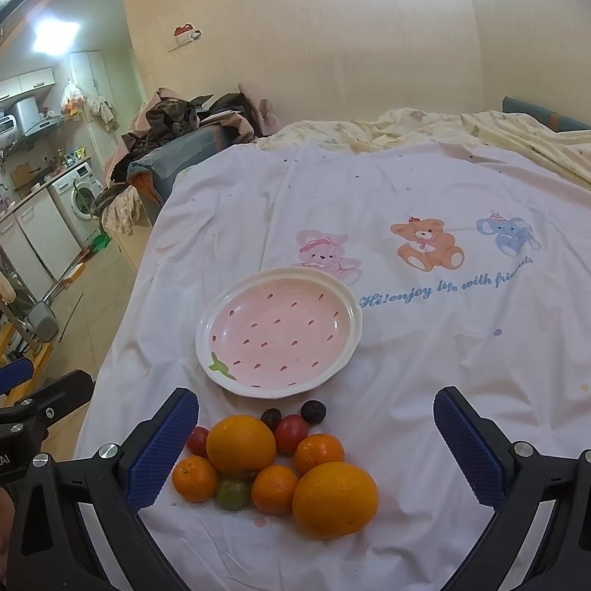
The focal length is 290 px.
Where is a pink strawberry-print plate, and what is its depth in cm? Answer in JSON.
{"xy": [351, 309], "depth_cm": 34.0}
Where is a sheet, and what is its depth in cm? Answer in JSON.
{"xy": [466, 347], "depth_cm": 28.3}
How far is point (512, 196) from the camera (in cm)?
49.2
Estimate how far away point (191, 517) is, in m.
0.183
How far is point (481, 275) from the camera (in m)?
0.352
